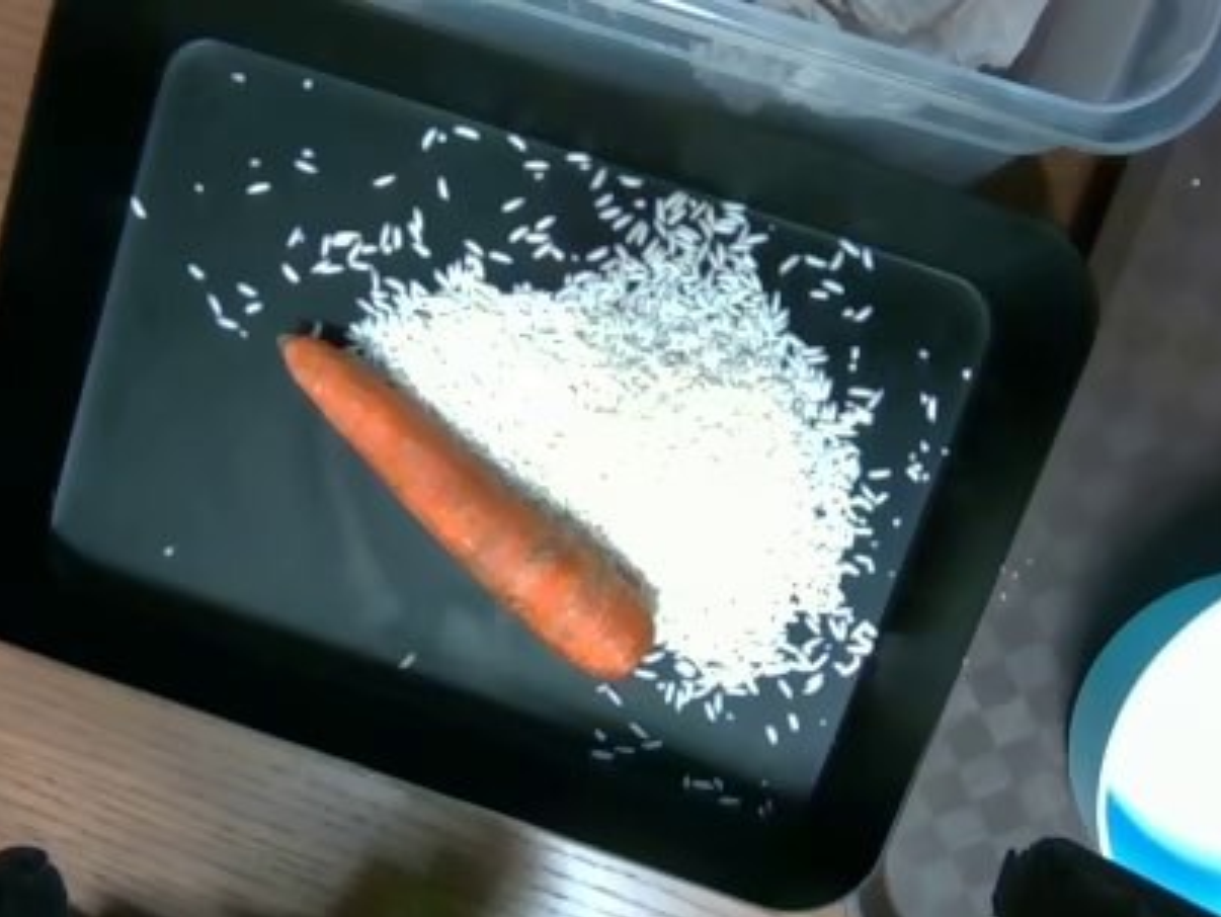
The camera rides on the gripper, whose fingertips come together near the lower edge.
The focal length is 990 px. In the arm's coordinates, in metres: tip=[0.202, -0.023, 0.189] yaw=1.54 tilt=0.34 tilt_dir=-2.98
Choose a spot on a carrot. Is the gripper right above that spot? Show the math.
Carrot: pixel (542, 572)
Where the gripper would land: (567, 599)
Error right in the picture ≈ -0.007 m
Error up in the picture ≈ 0.008 m
Picture right, in the arm's axes = (cos(yaw), sin(yaw)) = (cos(1.54), sin(1.54)) = (0.031, 1.000)
Picture up, in the arm's axes = (-sin(yaw), cos(yaw)) = (-1.000, 0.031)
Move = error right × picture right + error up × picture up = -0.007 × (0.031, 1.000) + 0.008 × (-1.000, 0.031) = (-0.008, -0.007) m
New position = tip + move = (0.202, -0.023) + (-0.008, -0.007) = (0.194, -0.030) m
Distance to move = √((-0.008)² + (-0.007)²) = 0.011 m
Lined up (within 0.02 m)? 0.011 < 0.02, so yes
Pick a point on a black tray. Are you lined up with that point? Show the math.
Black tray: pixel (198, 453)
Where the gripper would land: (567, 599)
Error right in the picture ≈ -0.112 m
Error up in the picture ≈ 0.038 m
Picture right, in the arm's axes = (cos(yaw), sin(yaw)) = (cos(1.54), sin(1.54)) = (0.031, 1.000)
Picture up, in the arm's axes = (-sin(yaw), cos(yaw)) = (-1.000, 0.031)
Move = error right × picture right + error up × picture up = -0.112 × (0.031, 1.000) + 0.038 × (-1.000, 0.031) = (-0.041, -0.111) m
New position = tip + move = (0.202, -0.023) + (-0.041, -0.111) = (0.161, -0.134) m
Distance to move = √((-0.041)² + (-0.111)²) = 0.118 m
Lined up (within 0.02 m)? 0.118 ≥ 0.02, so no
